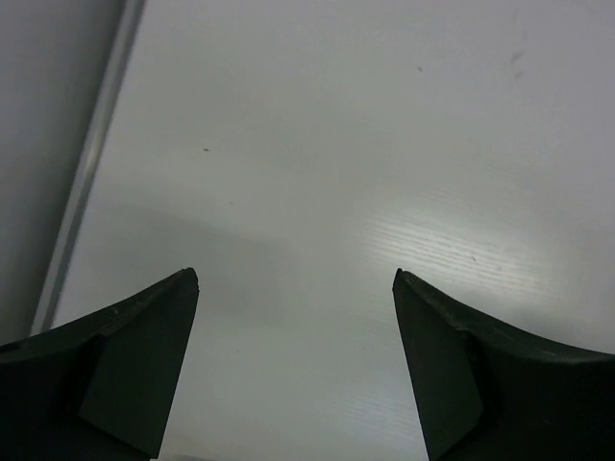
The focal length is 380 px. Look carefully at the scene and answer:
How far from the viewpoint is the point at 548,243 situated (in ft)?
1.15

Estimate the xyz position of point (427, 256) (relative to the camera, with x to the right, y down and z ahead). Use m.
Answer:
(0.107, 0.024, 0.347)

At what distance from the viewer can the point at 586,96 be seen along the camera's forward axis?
35.0 cm

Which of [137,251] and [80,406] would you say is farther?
[137,251]

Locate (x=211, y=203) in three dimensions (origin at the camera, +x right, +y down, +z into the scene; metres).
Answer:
(-0.091, -0.026, 0.346)

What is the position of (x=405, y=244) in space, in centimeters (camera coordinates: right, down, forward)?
(8.7, 1.2, 34.7)

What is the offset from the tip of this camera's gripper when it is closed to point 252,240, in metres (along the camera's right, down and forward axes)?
(-0.047, -0.010, 0.197)

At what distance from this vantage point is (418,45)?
13.73 inches

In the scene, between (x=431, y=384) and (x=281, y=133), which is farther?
(x=281, y=133)

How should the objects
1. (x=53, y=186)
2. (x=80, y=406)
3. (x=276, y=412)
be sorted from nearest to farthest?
(x=80, y=406)
(x=276, y=412)
(x=53, y=186)

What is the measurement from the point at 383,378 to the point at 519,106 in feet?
0.93

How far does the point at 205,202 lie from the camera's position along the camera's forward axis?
1.136 feet

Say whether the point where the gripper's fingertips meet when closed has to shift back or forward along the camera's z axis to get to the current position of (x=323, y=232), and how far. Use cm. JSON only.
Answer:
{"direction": "forward", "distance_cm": 19.7}

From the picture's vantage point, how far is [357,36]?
0.35 metres

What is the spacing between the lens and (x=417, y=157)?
34.8 cm

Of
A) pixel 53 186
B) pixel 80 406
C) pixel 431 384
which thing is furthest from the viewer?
pixel 53 186

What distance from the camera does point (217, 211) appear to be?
34.6 centimetres

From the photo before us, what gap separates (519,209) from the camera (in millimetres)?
349

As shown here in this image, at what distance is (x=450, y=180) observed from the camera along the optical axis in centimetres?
34.8

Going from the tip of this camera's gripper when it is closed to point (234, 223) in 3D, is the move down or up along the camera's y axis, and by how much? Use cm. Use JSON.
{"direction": "up", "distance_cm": 2.6}

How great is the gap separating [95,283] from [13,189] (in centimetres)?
12.8

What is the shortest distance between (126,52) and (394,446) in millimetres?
443

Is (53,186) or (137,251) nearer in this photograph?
(137,251)

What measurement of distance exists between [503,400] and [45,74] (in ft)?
1.46

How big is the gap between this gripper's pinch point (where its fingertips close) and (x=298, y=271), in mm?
198

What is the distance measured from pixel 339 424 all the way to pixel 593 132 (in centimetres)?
36.2

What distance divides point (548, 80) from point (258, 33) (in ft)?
0.90
